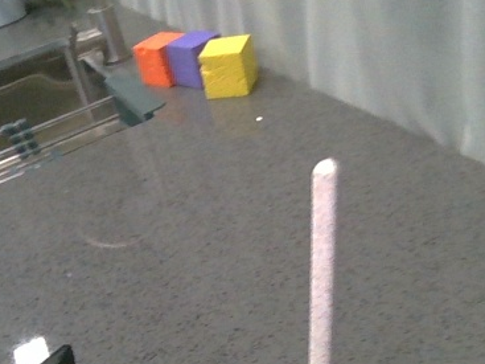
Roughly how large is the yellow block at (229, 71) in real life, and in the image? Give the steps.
Actual size: about 8.4 cm
Edges: (223, 37), (234, 95)
Size in the image = sqrt((234 - 223)^2 + (95 - 37)^2) = 59 px
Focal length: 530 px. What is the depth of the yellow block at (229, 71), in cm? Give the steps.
Depth = focal length * actual size / size in the image = 530 * 8.4 / 59 = 75.5 cm
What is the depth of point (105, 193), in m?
0.598
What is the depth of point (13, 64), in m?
1.156
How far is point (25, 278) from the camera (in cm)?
49.8
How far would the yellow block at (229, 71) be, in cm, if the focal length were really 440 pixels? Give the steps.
Depth = focal length * actual size / size in the image = 440 * 8.4 / 59 = 62.6 cm
